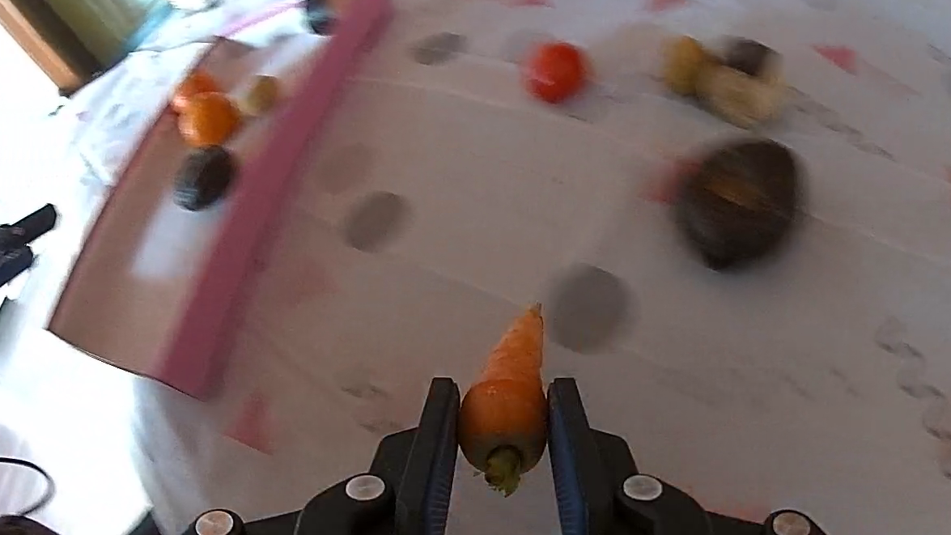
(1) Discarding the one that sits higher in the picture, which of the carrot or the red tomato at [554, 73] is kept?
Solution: the carrot
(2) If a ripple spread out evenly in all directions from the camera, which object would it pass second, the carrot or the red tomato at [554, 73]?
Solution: the red tomato
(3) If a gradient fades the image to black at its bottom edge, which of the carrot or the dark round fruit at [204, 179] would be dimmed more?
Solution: the carrot
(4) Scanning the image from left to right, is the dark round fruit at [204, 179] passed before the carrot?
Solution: yes
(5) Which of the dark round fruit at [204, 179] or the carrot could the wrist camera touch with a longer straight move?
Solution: the dark round fruit
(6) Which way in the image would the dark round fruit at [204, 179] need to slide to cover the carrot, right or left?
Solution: right
